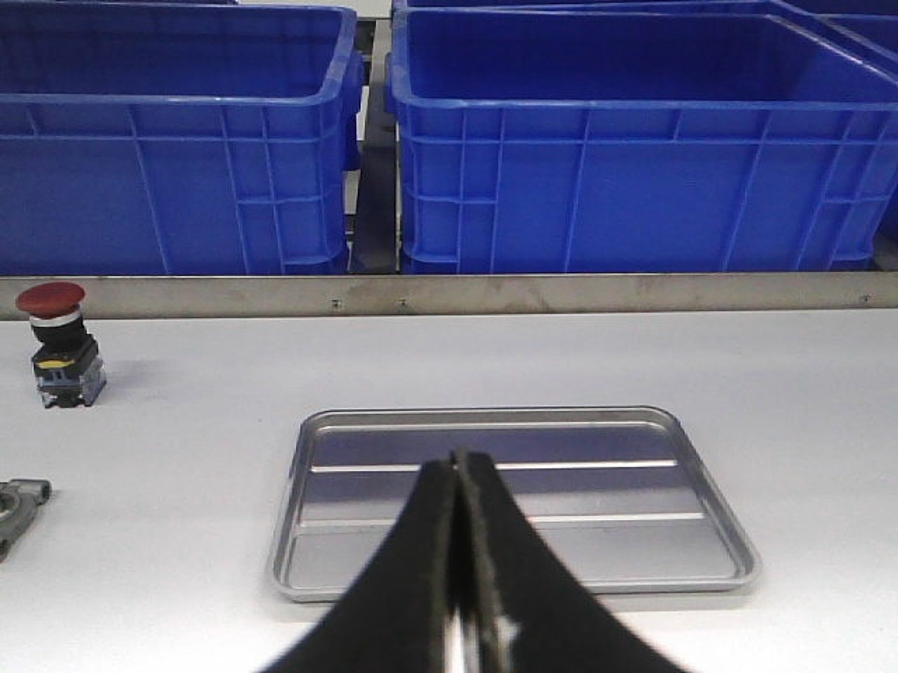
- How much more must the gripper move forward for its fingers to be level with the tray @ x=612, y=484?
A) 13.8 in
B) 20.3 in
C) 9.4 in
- C
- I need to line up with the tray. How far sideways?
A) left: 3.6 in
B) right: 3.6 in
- B
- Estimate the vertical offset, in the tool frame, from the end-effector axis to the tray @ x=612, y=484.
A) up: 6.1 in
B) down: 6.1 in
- B
